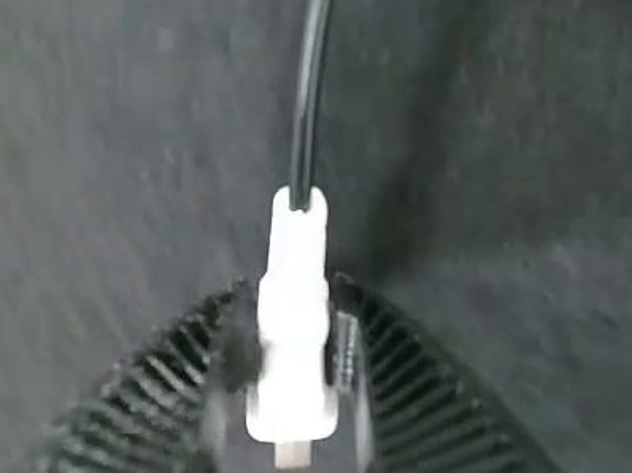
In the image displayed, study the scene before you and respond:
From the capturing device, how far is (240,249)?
0.129 metres

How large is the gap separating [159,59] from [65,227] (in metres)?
0.037

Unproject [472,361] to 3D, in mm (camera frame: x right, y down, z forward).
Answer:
(29, 23, 132)

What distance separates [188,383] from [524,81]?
0.068 meters

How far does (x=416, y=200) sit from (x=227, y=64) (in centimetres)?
3.8

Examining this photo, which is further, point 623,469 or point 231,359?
point 623,469

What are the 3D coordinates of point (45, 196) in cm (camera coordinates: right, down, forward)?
(-4.8, -0.7, 13.0)

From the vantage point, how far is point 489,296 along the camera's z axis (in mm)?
125

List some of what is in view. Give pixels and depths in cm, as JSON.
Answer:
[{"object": "small white two-prong plug", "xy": [292, 386], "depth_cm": 12.1}]

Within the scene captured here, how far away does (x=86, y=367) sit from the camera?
0.144m

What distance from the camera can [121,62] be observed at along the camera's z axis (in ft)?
0.385

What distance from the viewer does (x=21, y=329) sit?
142mm

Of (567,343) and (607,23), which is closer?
(607,23)

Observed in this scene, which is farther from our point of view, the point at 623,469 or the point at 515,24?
the point at 623,469

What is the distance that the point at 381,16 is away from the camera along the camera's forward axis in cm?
10.8

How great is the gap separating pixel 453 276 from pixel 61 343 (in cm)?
7.6

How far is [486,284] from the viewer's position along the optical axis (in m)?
0.124

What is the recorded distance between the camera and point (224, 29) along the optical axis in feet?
0.370
